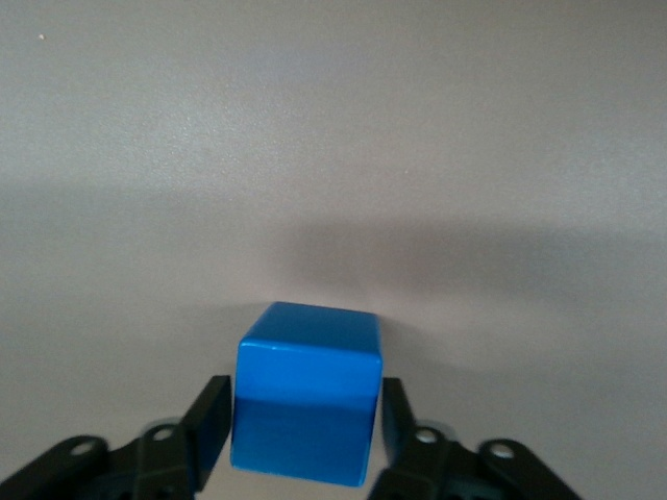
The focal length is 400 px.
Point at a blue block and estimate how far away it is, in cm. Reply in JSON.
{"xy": [309, 364], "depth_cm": 13.3}
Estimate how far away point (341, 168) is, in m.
0.170
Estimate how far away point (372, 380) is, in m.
0.133
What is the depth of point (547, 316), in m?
0.173
